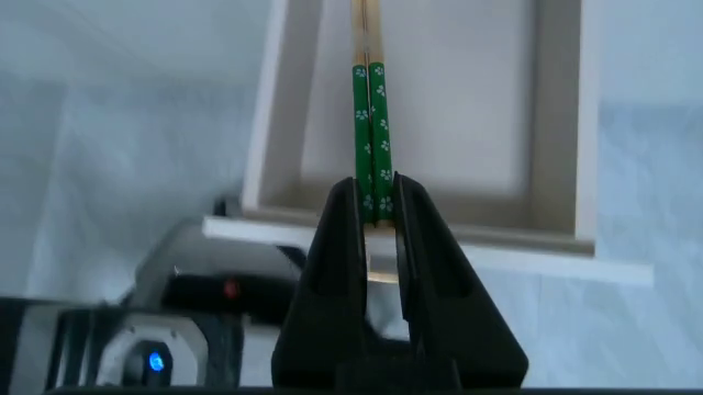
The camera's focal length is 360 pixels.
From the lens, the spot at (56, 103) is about 41in away.
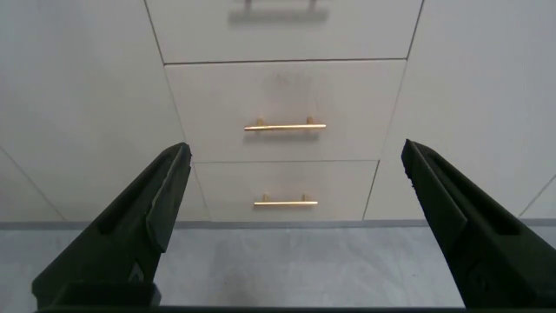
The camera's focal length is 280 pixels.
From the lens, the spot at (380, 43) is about 19in away.
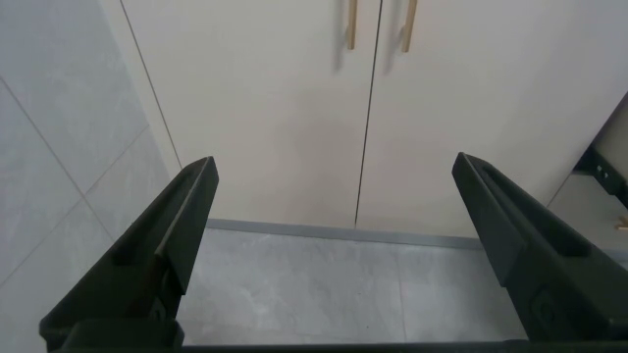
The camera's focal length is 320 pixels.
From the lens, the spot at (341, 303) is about 30in away.
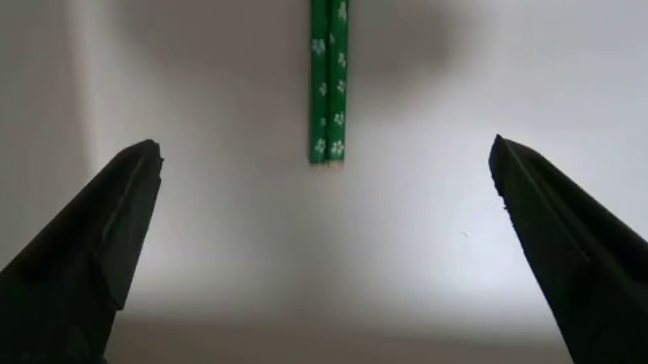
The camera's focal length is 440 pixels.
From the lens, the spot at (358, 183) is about 8in away.
